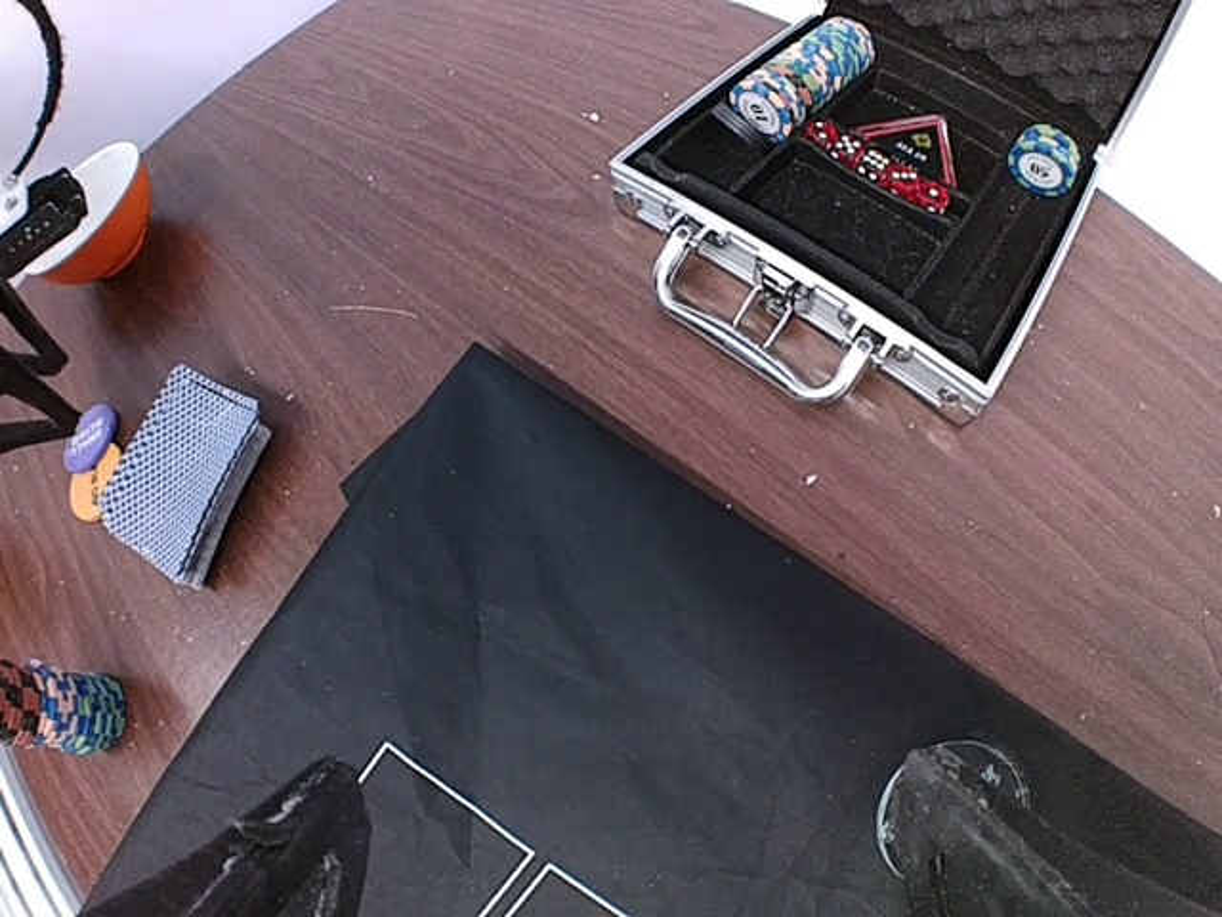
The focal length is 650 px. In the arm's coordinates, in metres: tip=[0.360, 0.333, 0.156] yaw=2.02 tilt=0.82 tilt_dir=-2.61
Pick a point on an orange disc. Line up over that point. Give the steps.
Orange disc: pixel (86, 488)
Where the gripper would land: (662, 756)
Error right in the picture ≈ -0.325 m
Error up in the picture ≈ 0.114 m
Picture right, in the arm's axes = (cos(yaw), sin(yaw)) = (cos(2.02), sin(2.02)) = (-0.434, 0.901)
Picture up, in the arm's axes = (-sin(yaw), cos(yaw)) = (-0.901, -0.434)
Move = error right · picture right + error up · picture up = -0.325 · (-0.434, 0.901) + 0.114 · (-0.901, -0.434) = (0.038, -0.342) m
Goal = tip + move = (0.360, 0.333) + (0.038, -0.342) = (0.398, -0.009) m
Distance to move = √(0.038² + (-0.342)²) = 0.344 m
Already lined up (within 0.02 m)? 0.344 ≥ 0.02, so no
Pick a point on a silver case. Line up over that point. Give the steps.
Silver case: pixel (795, 295)
Where the gripper would land: (662, 756)
Error right in the picture ≈ 0.065 m
Error up in the picture ≈ 0.182 m
Picture right, in the arm's axes = (cos(yaw), sin(yaw)) = (cos(2.02), sin(2.02)) = (-0.434, 0.901)
Picture up, in the arm's axes = (-sin(yaw), cos(yaw)) = (-0.901, -0.434)
Move = error right · picture right + error up · picture up = 0.065 · (-0.434, 0.901) + 0.182 · (-0.901, -0.434) = (-0.192, -0.020) m
Goal = tip + move = (0.360, 0.333) + (-0.192, -0.020) = (0.168, 0.313) m
Distance to move = √((-0.192)² + (-0.020)²) = 0.193 m
Already lined up (within 0.02 m)? 0.193 ≥ 0.02, so no
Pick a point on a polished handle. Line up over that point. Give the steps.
Polished handle: pixel (722, 333)
Where the gripper would land: (662, 756)
Error right in the picture ≈ 0.033 m
Error up in the picture ≈ 0.172 m
Picture right, in the arm's axes = (cos(yaw), sin(yaw)) = (cos(2.02), sin(2.02)) = (-0.434, 0.901)
Picture up, in the arm's axes = (-sin(yaw), cos(yaw)) = (-0.901, -0.434)
Move = error right · picture right + error up · picture up = 0.033 · (-0.434, 0.901) + 0.172 · (-0.901, -0.434) = (-0.169, -0.045) m
Goal = tip + move = (0.360, 0.333) + (-0.169, -0.045) = (0.191, 0.288) m
Distance to move = √((-0.169)² + (-0.045)²) = 0.175 m
Already lined up (within 0.02 m)? 0.175 ≥ 0.02, so no
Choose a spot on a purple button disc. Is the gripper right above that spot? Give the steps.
Purple button disc: pixel (100, 421)
Where the gripper would land: (662, 756)
Error right in the picture ≈ -0.325 m
Error up in the picture ≈ 0.155 m
Picture right, in the arm's axes = (cos(yaw), sin(yaw)) = (cos(2.02), sin(2.02)) = (-0.434, 0.901)
Picture up, in the arm's axes = (-sin(yaw), cos(yaw)) = (-0.901, -0.434)
Move = error right · picture right + error up · picture up = -0.325 · (-0.434, 0.901) + 0.155 · (-0.901, -0.434) = (0.001, -0.360) m
Goal = tip + move = (0.360, 0.333) + (0.001, -0.360) = (0.361, -0.027) m
Distance to move = √(0.001² + (-0.360)²) = 0.360 m
Lined up (within 0.02 m)? 0.360 ≥ 0.02, so no
